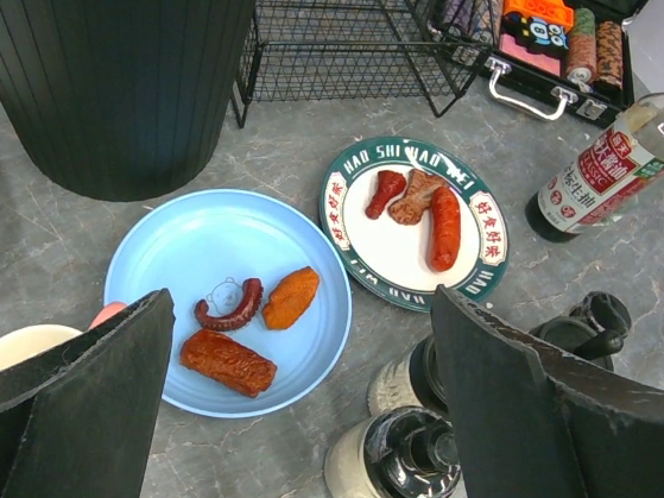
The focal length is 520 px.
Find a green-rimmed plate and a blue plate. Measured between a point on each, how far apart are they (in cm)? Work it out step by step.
Green-rimmed plate: at (380, 246), depth ≈ 50.1 cm
Blue plate: at (222, 235), depth ≈ 46.3 cm
Offset in the image plane ≈ 14.7 cm
Depth offset = 50.1 - 46.3 = 3.8 cm
Total distance = sqrt(offset in the image plane^2 + depth offset^2) = sqrt(14.7^2 + 3.8^2) = 15.2 cm
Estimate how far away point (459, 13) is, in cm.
66.5
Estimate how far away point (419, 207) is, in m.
0.526
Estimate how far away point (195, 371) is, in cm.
40.1
